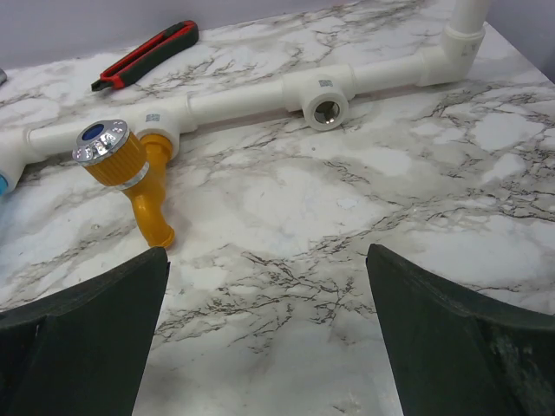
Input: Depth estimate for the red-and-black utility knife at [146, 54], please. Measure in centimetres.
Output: Close to 39.8cm.
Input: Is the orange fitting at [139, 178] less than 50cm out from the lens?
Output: yep
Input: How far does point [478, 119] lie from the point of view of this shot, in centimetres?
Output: Approximately 29.2cm.
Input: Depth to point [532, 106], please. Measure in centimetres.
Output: 29.3cm, roughly.
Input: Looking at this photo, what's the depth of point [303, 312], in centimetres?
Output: The depth is 21.3cm.
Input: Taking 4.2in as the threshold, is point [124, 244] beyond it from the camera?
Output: yep
